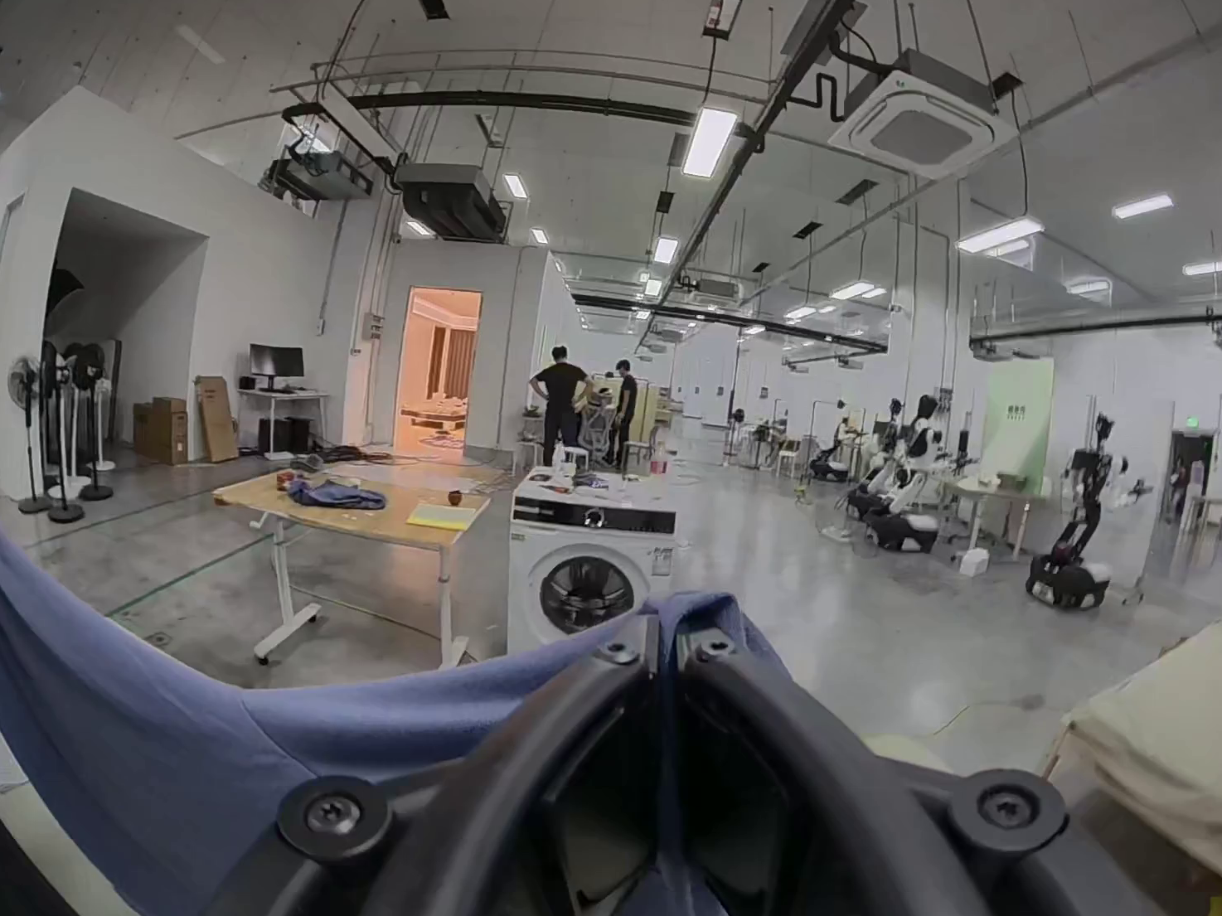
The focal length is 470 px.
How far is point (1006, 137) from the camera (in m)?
2.37
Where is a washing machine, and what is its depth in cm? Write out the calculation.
Location: (592, 554)
Edge pixels: (509, 561), (673, 565)
Span in pixels = sqrt((673 - 509)^2 + (565 - 561)^2) = 164 px
True span: about 59.3 cm
Distance from the camera = focal length * true span / span in pixels = 470 * 59.3 / 164 = 169.9 cm
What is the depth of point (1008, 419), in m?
4.41
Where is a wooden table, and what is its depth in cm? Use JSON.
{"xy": [356, 521], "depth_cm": 129.9}
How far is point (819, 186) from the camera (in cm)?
742.2
